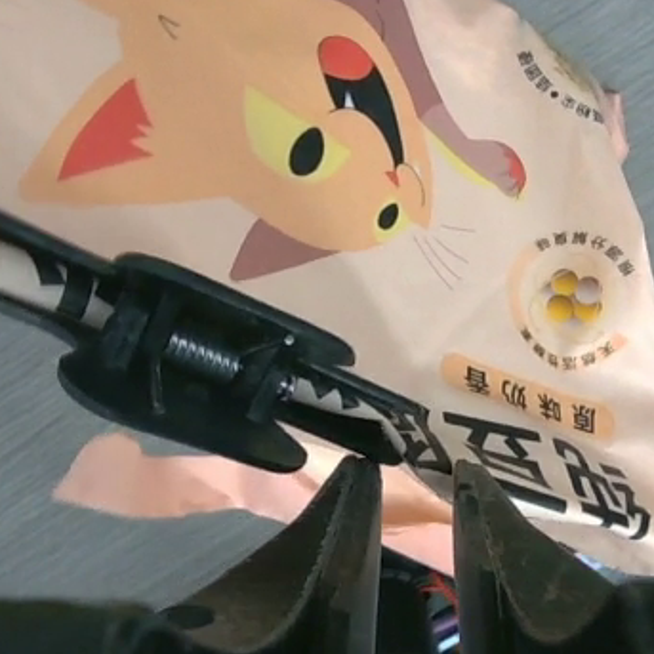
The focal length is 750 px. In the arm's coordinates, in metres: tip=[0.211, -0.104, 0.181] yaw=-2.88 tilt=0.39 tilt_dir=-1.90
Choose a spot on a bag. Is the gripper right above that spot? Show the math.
Bag: pixel (279, 105)
Spot straight below the gripper: (404, 441)
Offset right in the image ≈ -0.017 m
Offset up in the image ≈ 0.057 m
Image right, in the arm's axes = (cos(yaw), sin(yaw)) = (cos(-2.88), sin(-2.88)) = (-0.966, -0.259)
Image up, in the arm's axes = (-sin(yaw), cos(yaw)) = (0.259, -0.966)
Move = offset right × image right + offset up × image up = -0.017 × (-0.966, -0.259) + 0.057 × (0.259, -0.966) = (0.031, -0.051) m
Target = tip + move = (0.211, -0.104) + (0.031, -0.051) = (0.242, -0.155) m
Length of the move = √(0.031² + (-0.051)²) = 0.060 m
Lined up (within 0.02 m)? 0.060 ≥ 0.02, so no
